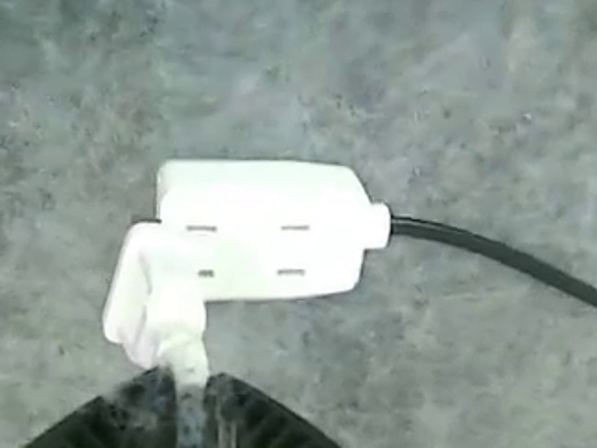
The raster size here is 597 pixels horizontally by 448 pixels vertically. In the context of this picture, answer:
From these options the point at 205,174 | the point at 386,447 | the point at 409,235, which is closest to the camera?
the point at 205,174

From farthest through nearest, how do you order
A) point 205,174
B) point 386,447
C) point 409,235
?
point 386,447 → point 409,235 → point 205,174

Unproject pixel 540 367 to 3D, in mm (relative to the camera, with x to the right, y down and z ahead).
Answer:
(68, 41, 236)

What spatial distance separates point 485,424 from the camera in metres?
0.24

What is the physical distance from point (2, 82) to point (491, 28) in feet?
0.37

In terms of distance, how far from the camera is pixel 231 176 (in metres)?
0.19

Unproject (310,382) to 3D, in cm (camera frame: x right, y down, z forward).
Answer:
(0.3, 4.5, 23.2)

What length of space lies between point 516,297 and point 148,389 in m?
0.13

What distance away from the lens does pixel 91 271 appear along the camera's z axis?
21.3cm

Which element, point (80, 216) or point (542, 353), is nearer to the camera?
point (80, 216)

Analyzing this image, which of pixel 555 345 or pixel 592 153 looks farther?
pixel 555 345

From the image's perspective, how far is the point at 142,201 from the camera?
0.21 meters

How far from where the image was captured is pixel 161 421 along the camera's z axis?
115 mm

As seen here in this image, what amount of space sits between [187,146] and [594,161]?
10.2cm

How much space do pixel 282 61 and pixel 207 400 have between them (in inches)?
3.82

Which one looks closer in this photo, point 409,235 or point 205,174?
point 205,174

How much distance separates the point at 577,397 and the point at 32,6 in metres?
0.18

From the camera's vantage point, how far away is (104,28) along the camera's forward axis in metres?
0.19

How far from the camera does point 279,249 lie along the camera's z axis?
0.615ft

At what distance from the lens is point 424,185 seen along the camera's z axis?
0.21 meters

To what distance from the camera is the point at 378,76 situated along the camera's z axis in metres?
0.20

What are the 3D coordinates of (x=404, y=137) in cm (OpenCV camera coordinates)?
(2.6, -2.1, 20.7)

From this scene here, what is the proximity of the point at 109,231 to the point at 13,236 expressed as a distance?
0.079 ft
